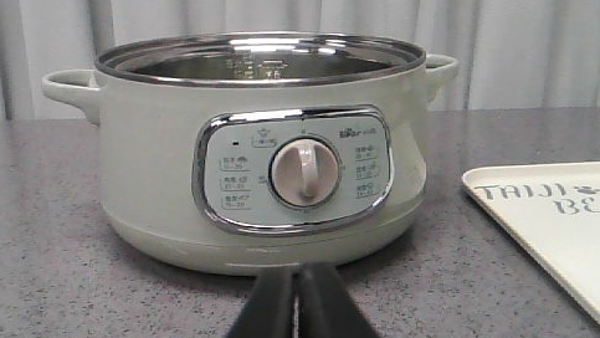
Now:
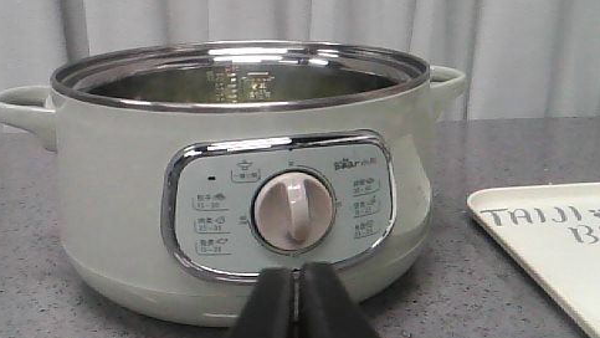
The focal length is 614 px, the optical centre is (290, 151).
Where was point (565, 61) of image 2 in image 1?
[562, 54]
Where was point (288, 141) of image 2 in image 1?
[300, 112]
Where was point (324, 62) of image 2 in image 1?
[332, 51]
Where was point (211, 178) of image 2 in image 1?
[235, 143]
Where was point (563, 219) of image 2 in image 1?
[549, 194]
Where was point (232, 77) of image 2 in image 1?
[249, 65]
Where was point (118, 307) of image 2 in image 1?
[151, 262]
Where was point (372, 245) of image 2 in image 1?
[372, 204]
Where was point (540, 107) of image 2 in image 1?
[537, 98]
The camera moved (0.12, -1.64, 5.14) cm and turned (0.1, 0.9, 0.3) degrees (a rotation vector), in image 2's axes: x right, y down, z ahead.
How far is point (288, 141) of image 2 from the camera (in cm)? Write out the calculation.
In image 1: (300, 112)
Lens distortion: small
Corrected for the turn = (300, 112) rotated by (-0.1, -0.9, -0.3) degrees = (290, 113)
Shift in y = 113 - 141 = -28 px
Pixels from centre = 113 - 151 = -38 px
Depth = (focal length · move down - pixels from centre · move ahead) / shift = (614 · (-1.64) - (-38) · 5.14) / (-28) = (-1006.96 - (-195.32)) / (-28) = -811.64 / (-28) = 29.0 cm
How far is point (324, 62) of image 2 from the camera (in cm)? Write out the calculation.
In image 1: (332, 51)
Lens distortion: small
Corrected for the turn = (332, 51) rotated by (-0.1, -0.9, -0.3) degrees = (322, 52)
Shift in y = 52 - 62 = -10 px
Pixels from centre = 52 - 151 = -99 px
Depth = (focal length · move down - pixels from centre · move ahead) / shift = (614 · (-1.64) - (-99) · 5.14) / (-10) = (-1006.96 - (-508.86)) / (-10) = -498.1 / (-10) = 49.8 cm
